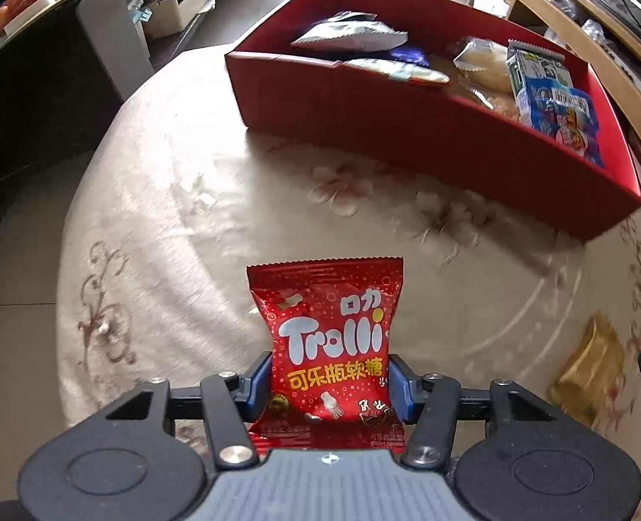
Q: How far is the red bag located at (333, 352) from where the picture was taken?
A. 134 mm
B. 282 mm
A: A. 134 mm
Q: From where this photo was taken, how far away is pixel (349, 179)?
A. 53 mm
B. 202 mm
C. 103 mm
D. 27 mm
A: B. 202 mm
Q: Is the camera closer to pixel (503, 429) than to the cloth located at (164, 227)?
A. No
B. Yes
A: B. Yes
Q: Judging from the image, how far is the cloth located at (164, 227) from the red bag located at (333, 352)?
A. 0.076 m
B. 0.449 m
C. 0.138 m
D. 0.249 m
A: C. 0.138 m
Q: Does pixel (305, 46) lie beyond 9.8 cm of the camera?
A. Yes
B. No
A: A. Yes
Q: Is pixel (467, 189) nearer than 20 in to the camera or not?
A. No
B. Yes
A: B. Yes
